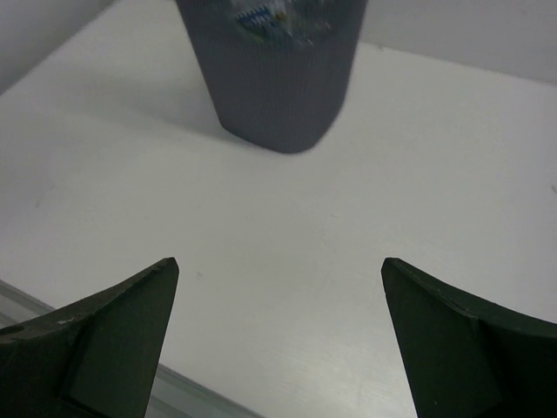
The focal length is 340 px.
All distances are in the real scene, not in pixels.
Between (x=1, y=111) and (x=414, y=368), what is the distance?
822 millimetres

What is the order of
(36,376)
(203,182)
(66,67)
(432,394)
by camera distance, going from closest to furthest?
(36,376), (432,394), (203,182), (66,67)

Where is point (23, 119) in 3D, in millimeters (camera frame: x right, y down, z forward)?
(-483, -170, 629)

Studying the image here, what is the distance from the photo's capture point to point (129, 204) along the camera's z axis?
0.53 metres

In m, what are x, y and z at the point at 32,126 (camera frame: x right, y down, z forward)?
(-0.457, -0.155, 0.618)

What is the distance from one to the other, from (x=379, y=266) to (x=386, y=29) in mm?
497

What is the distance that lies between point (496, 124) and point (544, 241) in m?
0.22

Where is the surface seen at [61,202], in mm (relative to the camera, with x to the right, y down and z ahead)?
(-346, -14, 530)

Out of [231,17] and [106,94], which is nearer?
[231,17]

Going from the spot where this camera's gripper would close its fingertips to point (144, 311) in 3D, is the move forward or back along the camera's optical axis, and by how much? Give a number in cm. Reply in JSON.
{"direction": "back", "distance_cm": 3.4}

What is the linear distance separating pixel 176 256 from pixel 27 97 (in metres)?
0.49

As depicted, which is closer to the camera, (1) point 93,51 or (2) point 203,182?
(2) point 203,182

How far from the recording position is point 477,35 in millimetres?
623

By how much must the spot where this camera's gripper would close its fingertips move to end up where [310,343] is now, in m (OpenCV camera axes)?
(0.035, 0.136, 0.263)

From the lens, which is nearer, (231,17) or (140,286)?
(140,286)

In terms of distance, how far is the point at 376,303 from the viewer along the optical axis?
0.43 m

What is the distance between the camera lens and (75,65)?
27.87 inches

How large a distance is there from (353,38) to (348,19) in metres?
0.04

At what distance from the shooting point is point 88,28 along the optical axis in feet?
2.55

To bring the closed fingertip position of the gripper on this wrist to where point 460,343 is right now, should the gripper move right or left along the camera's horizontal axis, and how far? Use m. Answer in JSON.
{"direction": "right", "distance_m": 0.046}

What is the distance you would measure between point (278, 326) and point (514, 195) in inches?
15.75

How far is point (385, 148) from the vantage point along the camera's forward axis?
1.852ft

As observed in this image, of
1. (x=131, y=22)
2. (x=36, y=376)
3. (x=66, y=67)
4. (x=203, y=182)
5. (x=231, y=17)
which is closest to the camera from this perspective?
(x=36, y=376)

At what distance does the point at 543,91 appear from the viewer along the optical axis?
2.034 feet

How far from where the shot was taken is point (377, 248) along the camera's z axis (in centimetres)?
47.3

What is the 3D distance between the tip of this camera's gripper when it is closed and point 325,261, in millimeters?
326

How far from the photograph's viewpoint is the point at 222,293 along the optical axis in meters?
0.45
